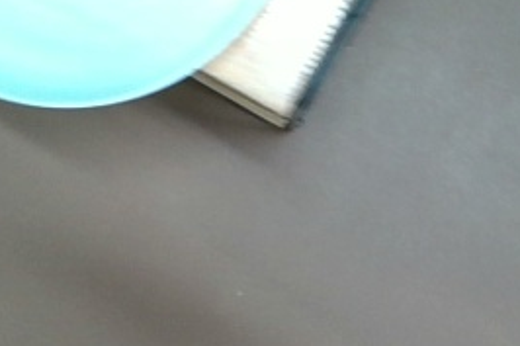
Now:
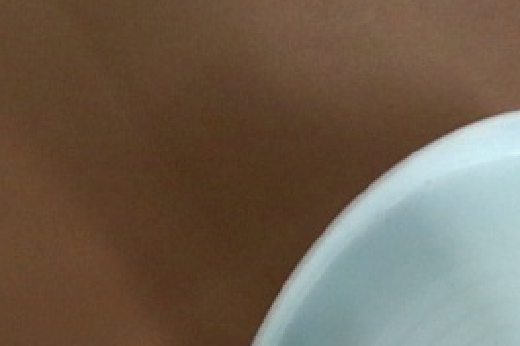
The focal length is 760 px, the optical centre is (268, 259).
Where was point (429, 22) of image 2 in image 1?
out of view
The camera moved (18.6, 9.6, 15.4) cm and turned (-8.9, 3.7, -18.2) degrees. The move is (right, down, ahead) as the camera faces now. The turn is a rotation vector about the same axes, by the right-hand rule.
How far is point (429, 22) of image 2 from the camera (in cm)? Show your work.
Match in image 1: out of view, so can't triangulate
Depth ≈ 33.6 cm
